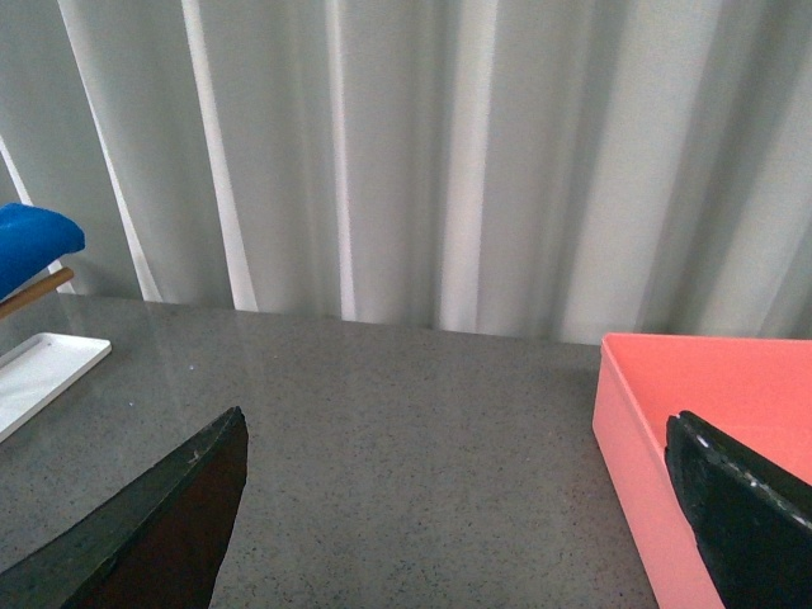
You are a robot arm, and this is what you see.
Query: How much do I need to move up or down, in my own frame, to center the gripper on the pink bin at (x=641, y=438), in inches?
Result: Around 8.0 inches down, I think.
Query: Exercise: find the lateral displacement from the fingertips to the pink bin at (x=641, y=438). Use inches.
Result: It's 6.7 inches right.
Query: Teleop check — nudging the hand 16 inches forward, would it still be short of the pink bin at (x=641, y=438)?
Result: no
